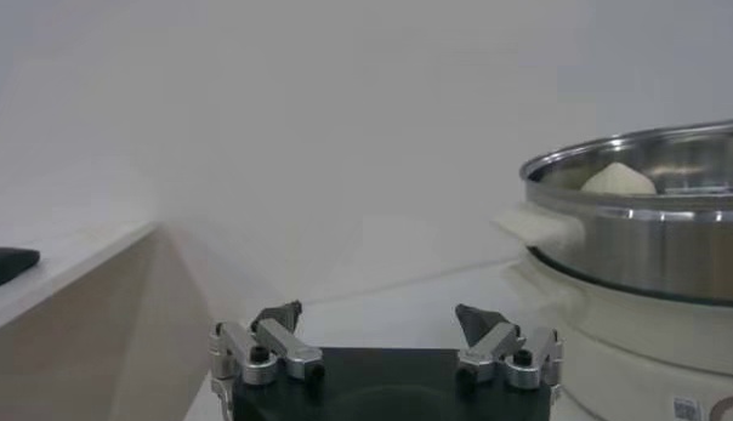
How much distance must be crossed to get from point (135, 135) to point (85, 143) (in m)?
0.079

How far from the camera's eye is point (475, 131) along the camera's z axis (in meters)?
0.642

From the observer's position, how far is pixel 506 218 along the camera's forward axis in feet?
1.190

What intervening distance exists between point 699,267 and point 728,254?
0.66 inches

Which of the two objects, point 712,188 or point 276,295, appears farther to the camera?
point 276,295

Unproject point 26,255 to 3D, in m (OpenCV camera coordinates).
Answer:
(-0.408, 0.054, 0.470)

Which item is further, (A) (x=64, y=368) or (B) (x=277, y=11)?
(A) (x=64, y=368)

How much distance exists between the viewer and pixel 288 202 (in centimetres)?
65.4

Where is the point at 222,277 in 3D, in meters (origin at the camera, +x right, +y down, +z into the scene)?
(-0.248, 0.115, 0.683)

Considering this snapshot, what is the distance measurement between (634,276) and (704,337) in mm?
56

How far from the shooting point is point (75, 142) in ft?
2.005

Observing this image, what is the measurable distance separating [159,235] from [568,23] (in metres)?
0.735

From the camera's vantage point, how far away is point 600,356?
1.096ft

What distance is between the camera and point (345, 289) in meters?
0.700

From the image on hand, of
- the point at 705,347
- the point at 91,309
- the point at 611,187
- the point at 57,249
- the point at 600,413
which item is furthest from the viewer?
the point at 91,309

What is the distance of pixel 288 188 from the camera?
25.52 inches

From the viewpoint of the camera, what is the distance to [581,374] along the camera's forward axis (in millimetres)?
358

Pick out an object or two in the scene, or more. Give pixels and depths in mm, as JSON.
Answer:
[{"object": "steamer", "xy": [654, 244], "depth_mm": 271}, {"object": "baozi", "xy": [618, 177], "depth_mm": 433}]
